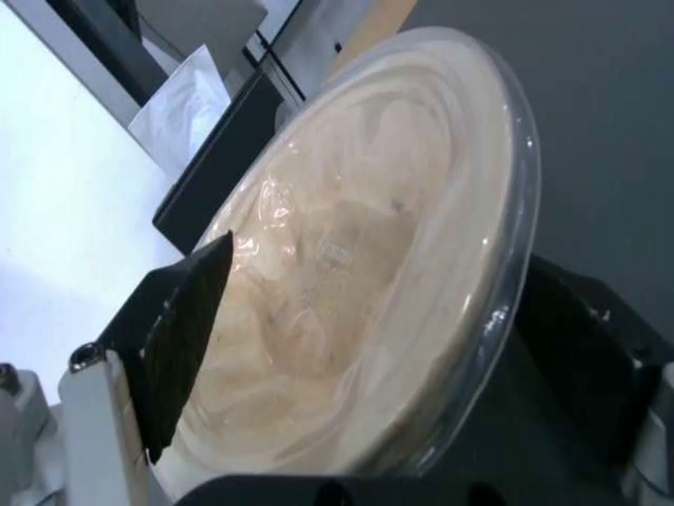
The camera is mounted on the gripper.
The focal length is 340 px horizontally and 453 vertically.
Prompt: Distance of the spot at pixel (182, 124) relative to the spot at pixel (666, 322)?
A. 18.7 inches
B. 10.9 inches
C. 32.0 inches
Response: A

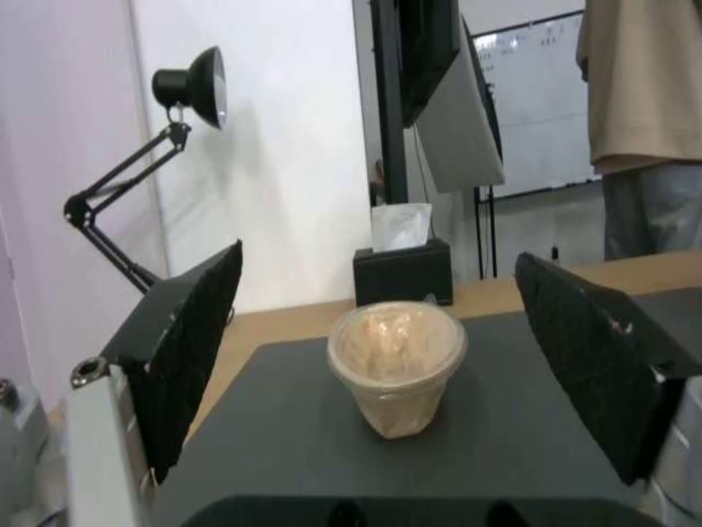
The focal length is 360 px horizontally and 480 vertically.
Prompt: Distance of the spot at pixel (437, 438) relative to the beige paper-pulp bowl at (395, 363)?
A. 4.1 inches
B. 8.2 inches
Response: A

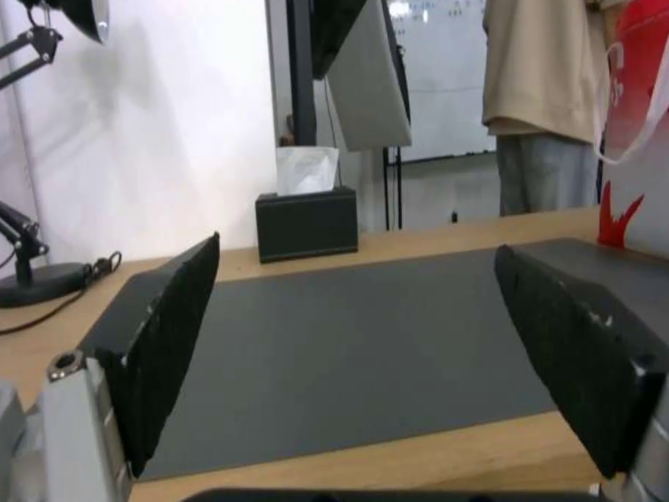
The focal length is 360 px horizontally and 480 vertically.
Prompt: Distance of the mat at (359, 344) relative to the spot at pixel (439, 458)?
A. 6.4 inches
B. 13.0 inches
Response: A

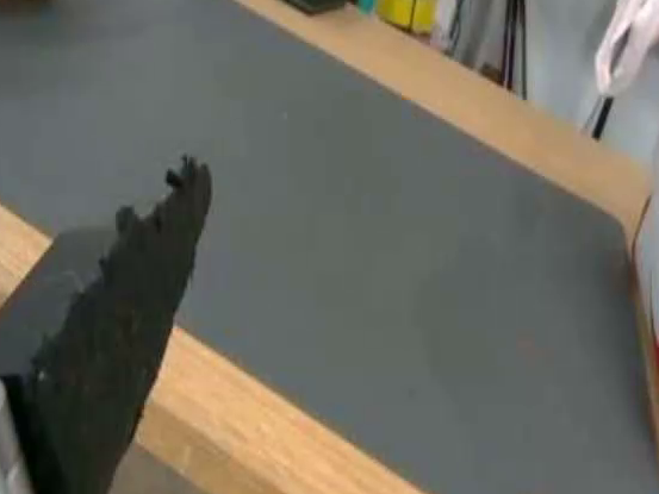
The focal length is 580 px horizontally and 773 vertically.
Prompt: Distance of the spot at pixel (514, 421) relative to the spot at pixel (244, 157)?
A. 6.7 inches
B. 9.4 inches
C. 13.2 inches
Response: B

